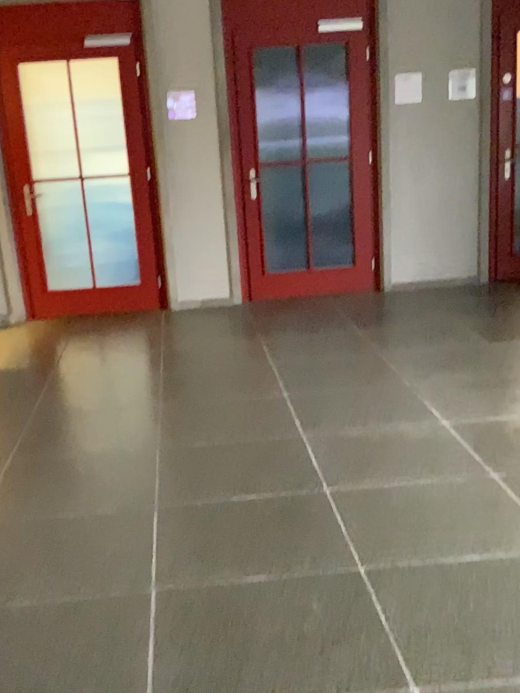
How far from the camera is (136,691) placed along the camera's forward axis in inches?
93.9

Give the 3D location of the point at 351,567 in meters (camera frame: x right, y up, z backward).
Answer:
(0.30, -0.74, -3.01)

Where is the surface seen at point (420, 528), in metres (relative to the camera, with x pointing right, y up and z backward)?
(0.58, -0.66, -3.26)

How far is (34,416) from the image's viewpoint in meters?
4.79

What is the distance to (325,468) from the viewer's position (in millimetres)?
3862

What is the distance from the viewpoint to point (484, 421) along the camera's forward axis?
435 centimetres

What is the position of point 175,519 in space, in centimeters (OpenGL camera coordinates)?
(-32, -66, -344)

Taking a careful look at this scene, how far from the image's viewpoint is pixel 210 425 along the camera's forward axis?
14.7 feet

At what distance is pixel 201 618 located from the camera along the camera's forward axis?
2.73 metres

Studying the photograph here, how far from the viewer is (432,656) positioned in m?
2.47

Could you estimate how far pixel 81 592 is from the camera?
115 inches

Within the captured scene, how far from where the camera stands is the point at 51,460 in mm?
4157
